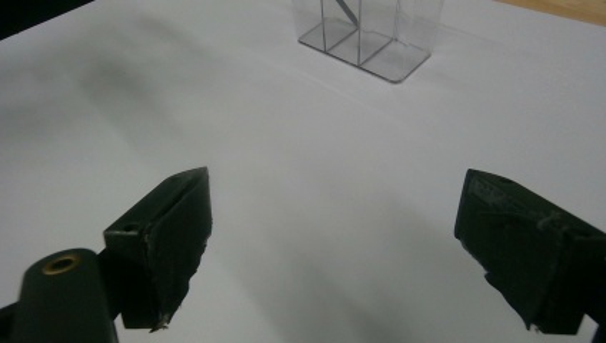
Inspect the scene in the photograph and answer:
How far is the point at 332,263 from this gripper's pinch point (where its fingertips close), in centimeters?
8.8

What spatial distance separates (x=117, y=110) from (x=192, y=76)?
78 mm

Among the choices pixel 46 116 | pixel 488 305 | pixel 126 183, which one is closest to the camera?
pixel 488 305

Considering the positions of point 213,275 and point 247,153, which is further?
point 247,153

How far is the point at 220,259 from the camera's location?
195 millimetres

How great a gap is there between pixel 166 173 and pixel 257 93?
10.8 cm

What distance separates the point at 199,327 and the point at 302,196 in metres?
0.100

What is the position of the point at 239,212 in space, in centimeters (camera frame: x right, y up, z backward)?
(-4.3, -2.8, -21.4)

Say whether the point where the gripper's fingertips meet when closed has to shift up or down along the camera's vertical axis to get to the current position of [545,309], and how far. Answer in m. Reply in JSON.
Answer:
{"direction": "down", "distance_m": 0.023}

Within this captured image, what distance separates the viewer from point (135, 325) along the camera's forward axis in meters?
0.068

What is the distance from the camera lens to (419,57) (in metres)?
0.284

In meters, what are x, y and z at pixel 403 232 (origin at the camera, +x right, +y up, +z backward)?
(0.062, -0.038, -0.191)

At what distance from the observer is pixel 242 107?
0.278m

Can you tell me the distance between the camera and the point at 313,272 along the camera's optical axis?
0.602ft

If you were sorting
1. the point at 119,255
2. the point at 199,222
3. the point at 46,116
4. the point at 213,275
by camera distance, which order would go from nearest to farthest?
the point at 119,255 < the point at 199,222 < the point at 213,275 < the point at 46,116

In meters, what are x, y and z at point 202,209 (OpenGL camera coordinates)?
(-0.027, -0.011, -0.085)

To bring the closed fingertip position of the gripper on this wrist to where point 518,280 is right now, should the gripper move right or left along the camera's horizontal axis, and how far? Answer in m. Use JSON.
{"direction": "right", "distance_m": 0.041}

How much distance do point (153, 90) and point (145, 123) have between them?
0.155 feet

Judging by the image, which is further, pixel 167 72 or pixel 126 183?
pixel 167 72

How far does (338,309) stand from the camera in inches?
6.69

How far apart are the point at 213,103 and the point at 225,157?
0.069 m

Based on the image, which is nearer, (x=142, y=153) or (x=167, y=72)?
(x=142, y=153)

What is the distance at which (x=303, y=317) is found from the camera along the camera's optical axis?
0.169 meters

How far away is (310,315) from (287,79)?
8.19 inches

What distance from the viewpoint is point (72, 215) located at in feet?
0.754

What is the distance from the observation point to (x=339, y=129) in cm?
24.9

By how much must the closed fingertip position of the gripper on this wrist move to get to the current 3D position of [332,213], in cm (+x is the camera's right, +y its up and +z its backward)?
(1.1, -2.1, -9.2)
